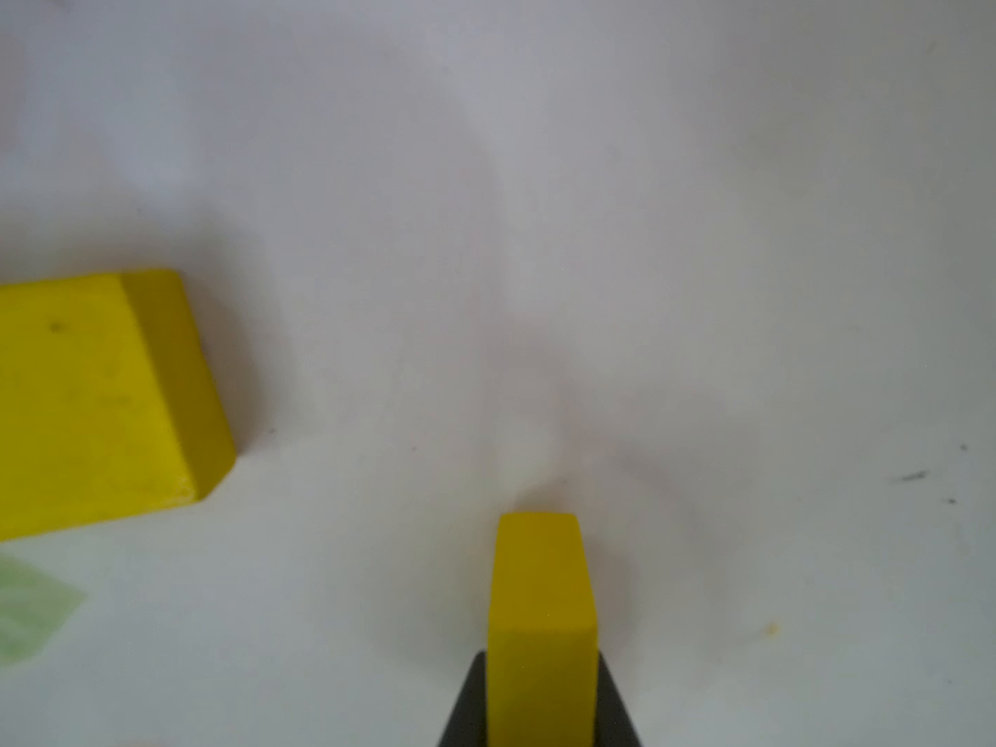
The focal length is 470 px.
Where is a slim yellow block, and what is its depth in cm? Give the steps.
Position in the image: (55, 414)
Opposite edges: (31, 283), (60, 528)
Size in the image = √((60 − 31)² + (528 − 283)²) = 247 px
Physical size ≈ 3.0 cm
Depth = focal length × physical size ÷ size in the image = 470 × 3.0 ÷ 247 = 5.7 cm
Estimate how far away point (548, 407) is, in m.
0.089
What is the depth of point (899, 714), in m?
0.142
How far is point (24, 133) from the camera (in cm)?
6.2
